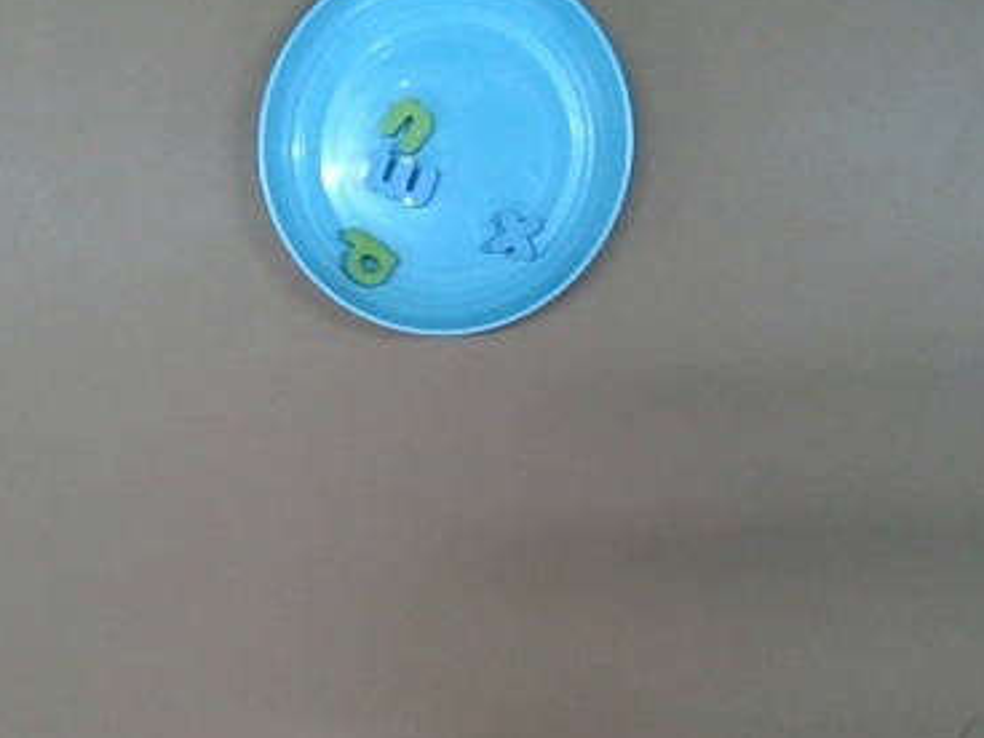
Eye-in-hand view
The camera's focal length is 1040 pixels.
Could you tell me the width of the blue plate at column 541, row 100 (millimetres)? 199 mm, roughly.
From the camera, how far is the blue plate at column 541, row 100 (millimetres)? The camera is 563 mm from the blue plate at column 541, row 100.
